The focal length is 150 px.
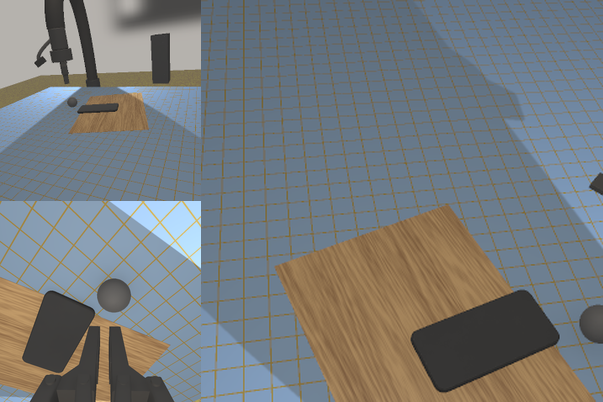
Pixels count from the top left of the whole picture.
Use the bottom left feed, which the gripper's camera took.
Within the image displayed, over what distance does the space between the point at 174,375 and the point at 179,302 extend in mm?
163

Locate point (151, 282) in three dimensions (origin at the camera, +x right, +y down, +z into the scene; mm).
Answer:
(70, -26, 206)

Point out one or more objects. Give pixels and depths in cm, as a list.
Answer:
- ball (114,295): 17.4 cm
- phone (57,331): 24.5 cm

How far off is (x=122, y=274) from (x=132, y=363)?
0.171m

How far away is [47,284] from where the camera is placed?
0.712 ft

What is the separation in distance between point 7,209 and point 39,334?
17.1 cm

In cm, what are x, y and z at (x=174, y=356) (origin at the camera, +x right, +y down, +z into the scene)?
(13.1, 9.7, 26.9)

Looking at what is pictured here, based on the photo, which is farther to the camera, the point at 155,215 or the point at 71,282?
the point at 71,282

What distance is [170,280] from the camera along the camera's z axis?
20.3 cm

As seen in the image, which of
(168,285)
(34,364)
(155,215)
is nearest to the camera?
(155,215)

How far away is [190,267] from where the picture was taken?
193mm

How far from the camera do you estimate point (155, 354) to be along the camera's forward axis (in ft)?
0.879

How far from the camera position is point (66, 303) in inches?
8.64

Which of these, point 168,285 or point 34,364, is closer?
point 168,285

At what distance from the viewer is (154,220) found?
6.73 inches

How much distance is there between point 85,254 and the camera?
0.637ft

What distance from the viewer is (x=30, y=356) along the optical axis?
0.906 ft

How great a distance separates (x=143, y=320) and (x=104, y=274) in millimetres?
94
